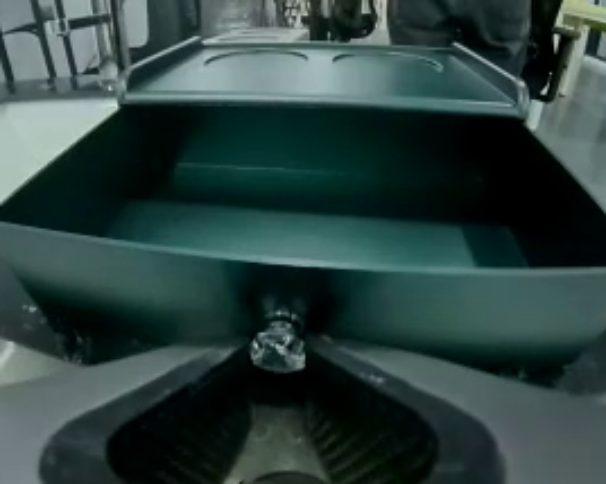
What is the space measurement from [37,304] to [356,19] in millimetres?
2641

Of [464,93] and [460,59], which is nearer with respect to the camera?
[464,93]

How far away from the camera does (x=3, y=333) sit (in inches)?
5.02

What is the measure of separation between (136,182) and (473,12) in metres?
0.786

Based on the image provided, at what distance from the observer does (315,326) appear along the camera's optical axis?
0.119 meters

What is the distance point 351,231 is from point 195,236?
88 millimetres

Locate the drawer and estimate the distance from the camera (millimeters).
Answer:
(319,209), 209 millimeters

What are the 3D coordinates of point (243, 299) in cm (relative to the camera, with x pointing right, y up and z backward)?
(-2.0, -2.0, -11.5)

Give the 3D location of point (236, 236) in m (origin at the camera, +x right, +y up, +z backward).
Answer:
(-0.036, 0.003, -0.186)

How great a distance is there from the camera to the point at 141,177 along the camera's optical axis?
208 millimetres

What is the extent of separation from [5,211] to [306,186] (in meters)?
0.170

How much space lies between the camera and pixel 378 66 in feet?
0.703

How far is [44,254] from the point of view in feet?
0.372

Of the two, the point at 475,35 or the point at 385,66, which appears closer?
the point at 385,66

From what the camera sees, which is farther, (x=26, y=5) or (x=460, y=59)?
(x=26, y=5)

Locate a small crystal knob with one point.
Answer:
[276,342]

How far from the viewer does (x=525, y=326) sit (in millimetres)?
118

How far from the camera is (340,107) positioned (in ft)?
0.531

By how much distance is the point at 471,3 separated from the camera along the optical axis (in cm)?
59.3
